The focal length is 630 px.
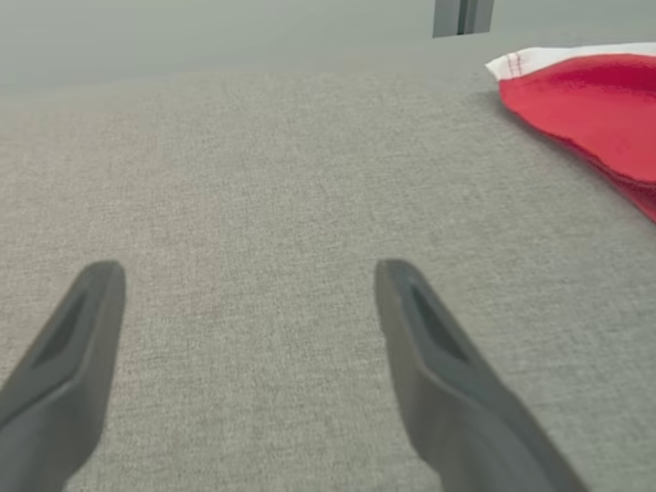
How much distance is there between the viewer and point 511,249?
0.785ft

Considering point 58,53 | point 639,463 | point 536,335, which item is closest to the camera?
point 639,463

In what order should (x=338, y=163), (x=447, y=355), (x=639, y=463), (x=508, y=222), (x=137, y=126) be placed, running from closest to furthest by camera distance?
1. (x=447, y=355)
2. (x=639, y=463)
3. (x=508, y=222)
4. (x=338, y=163)
5. (x=137, y=126)

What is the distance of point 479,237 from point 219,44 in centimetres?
51.4

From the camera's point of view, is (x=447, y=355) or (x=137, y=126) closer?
(x=447, y=355)

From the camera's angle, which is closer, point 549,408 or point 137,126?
point 549,408

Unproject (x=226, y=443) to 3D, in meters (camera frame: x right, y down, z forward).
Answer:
(-0.029, 0.056, 0.183)

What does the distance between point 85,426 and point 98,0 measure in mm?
644

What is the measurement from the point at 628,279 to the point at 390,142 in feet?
0.389

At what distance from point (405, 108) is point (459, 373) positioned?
0.264 metres

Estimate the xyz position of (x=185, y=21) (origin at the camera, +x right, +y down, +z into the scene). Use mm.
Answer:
(-152, -240, 652)

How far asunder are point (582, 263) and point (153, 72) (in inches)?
22.18

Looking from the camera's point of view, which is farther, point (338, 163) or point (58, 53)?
point (58, 53)

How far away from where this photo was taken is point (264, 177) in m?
0.284

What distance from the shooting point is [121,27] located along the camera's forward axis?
64.4 cm

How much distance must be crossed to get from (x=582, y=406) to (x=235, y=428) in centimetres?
9.9

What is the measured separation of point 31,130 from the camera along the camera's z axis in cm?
34.5

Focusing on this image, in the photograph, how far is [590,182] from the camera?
268 mm

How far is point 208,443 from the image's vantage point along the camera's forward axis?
184 mm

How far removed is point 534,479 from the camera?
68 mm

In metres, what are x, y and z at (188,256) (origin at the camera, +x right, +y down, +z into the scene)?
(-0.053, 0.005, 0.242)

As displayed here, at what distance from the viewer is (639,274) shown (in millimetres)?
228

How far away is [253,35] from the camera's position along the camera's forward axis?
678mm
